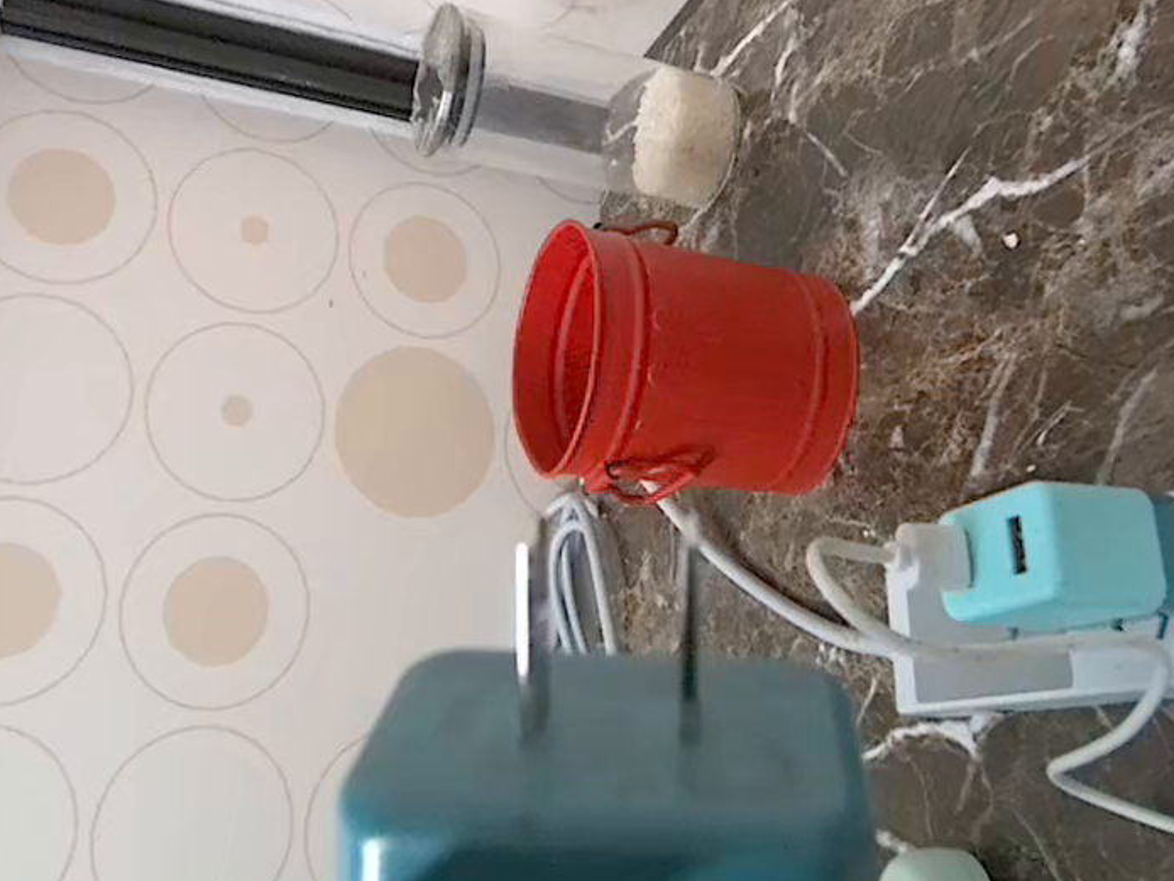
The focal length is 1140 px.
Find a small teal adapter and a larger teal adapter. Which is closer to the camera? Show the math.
Small teal adapter: pixel (1075, 548), depth: about 25.3 cm
Larger teal adapter: pixel (601, 851), depth: about 8.2 cm
Comparison: 8.2 < 25.3
Closer to the camera: larger teal adapter
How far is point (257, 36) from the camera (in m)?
0.730
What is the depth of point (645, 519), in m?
0.624
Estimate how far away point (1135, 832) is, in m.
0.311
